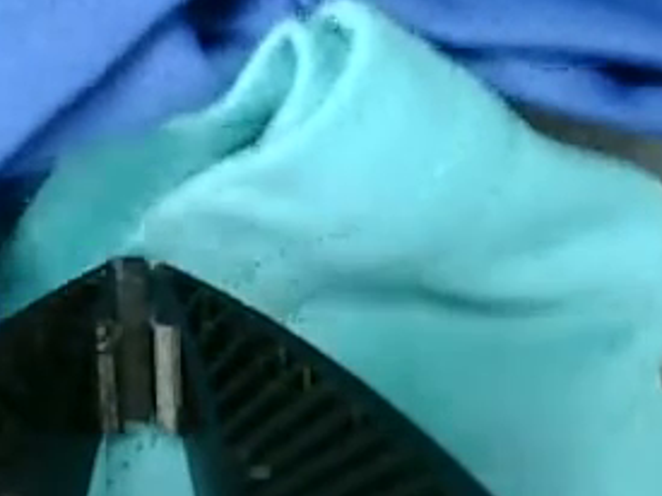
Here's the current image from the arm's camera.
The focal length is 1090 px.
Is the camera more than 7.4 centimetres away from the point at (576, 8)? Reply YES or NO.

YES.

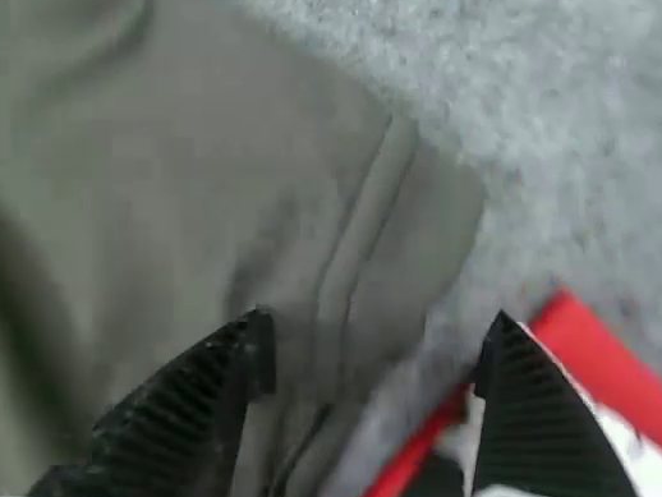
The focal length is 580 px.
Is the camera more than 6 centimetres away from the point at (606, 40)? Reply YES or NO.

YES.

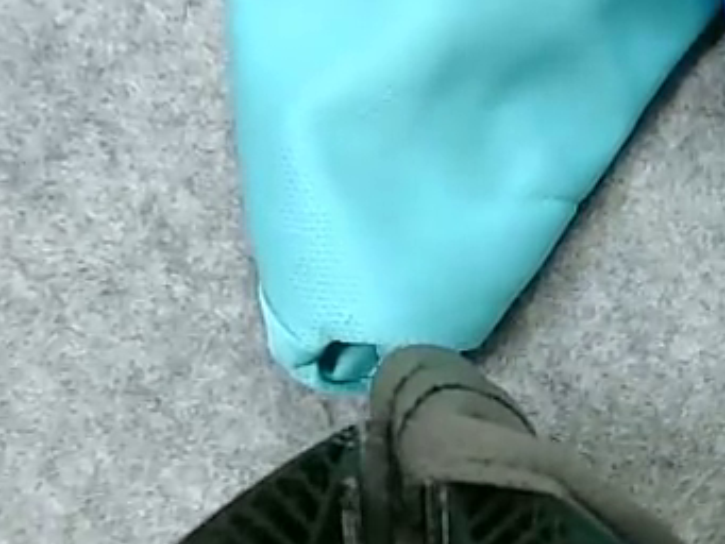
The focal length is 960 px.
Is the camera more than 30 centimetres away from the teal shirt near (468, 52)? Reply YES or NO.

NO.

